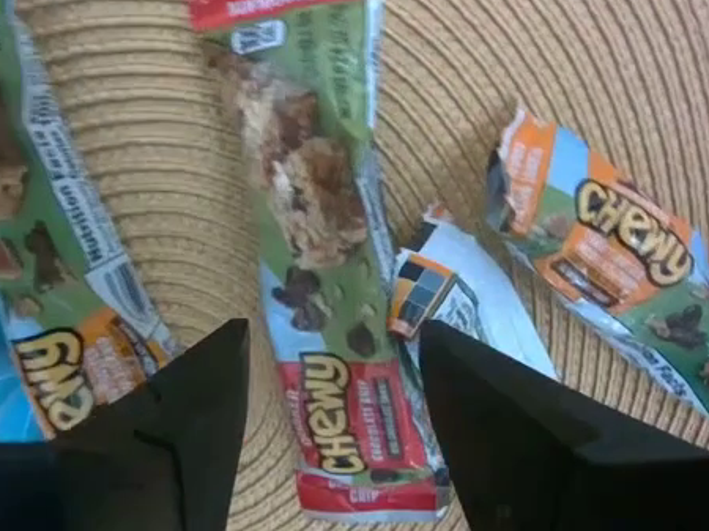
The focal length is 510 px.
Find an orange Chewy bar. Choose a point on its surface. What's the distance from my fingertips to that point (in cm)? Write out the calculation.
Where the fingertips would meet: pixel (336, 337), depth ≈ 10.9 cm
Orange Chewy bar: pixel (615, 263), depth ≈ 12.5 cm
Ahead = object depth - fingertip depth = 12.5 - 10.9 = 1.6 cm
Right of the fingertips ≈ 7.0 cm
Down from the fingertips ≈ -1.5 cm
Total distance = √(ahead² + right² + down²) = √(1.6² + 7.0² + (-1.5)²) = 7.3 cm
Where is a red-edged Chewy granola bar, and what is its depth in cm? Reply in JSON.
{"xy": [317, 233], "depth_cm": 11.1}
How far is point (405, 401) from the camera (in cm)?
11.8
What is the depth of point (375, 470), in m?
0.119
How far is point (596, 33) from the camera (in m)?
0.126
